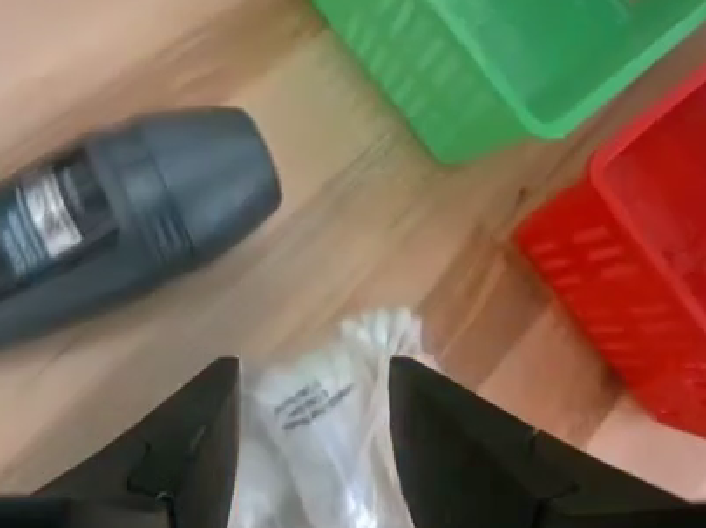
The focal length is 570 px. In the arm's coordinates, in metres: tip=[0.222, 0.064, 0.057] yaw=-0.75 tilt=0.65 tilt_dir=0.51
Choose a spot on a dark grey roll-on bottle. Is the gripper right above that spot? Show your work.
Dark grey roll-on bottle: pixel (81, 227)
Where the gripper would land: (259, 401)
Gap right in the picture: about -0.051 m
Gap up in the picture: about 0.040 m
Picture right, in the arm's axes = (cos(yaw), sin(yaw)) = (cos(-0.75), sin(-0.75)) = (0.732, -0.682)
Picture up, in the arm's axes = (-sin(yaw), cos(yaw)) = (0.682, 0.732)
Move = gap right * picture right + gap up * picture up = -0.051 * (0.732, -0.682) + 0.040 * (0.682, 0.732) = (-0.010, 0.064) m
Goal = tip + move = (0.222, 0.064) + (-0.010, 0.064) = (0.212, 0.128) m
Length of the move = sqrt((-0.010)^2 + 0.064^2) = 0.065 m
Lined up (within 0.02 m)? 0.065 >= 0.02, so no
